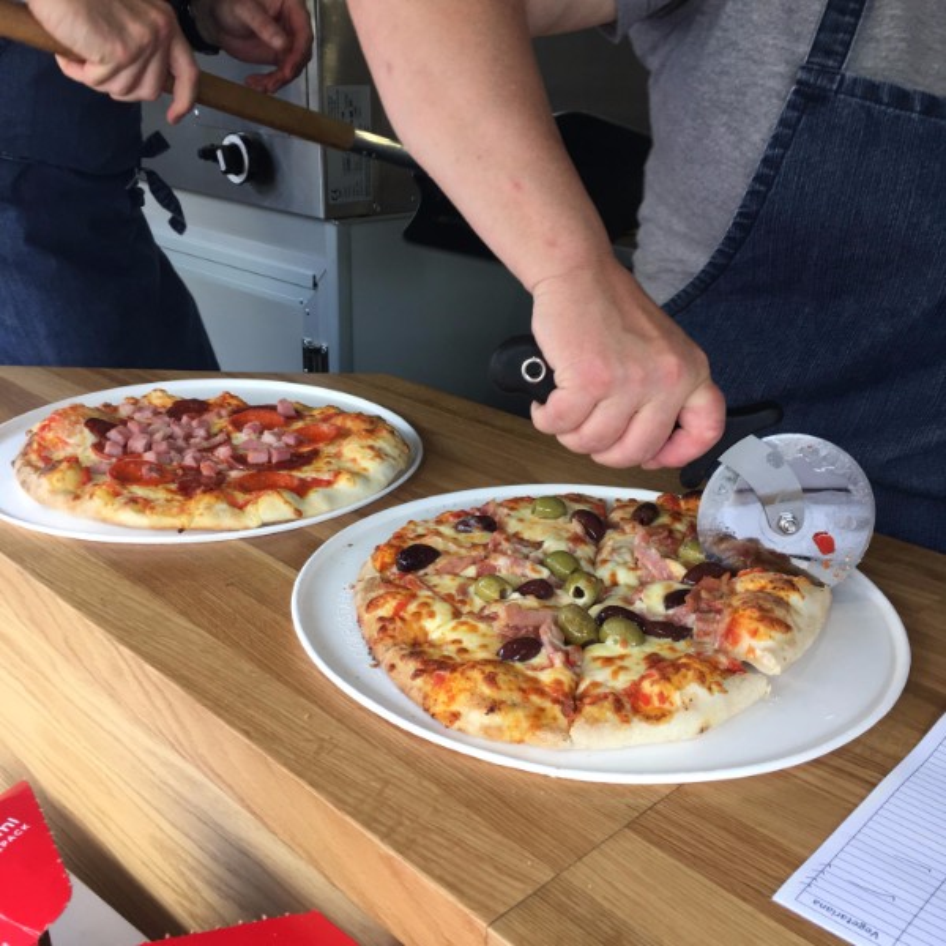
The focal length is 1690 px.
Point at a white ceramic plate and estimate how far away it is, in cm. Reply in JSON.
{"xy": [727, 749], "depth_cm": 80.8}
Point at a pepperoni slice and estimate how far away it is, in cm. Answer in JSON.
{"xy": [278, 481], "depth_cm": 108.2}
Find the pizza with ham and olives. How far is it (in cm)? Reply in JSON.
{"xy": [582, 621], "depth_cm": 88.1}
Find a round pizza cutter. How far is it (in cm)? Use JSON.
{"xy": [751, 484], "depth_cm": 91.2}
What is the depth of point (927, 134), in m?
1.03
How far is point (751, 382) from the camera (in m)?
1.15
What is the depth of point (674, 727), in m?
0.81
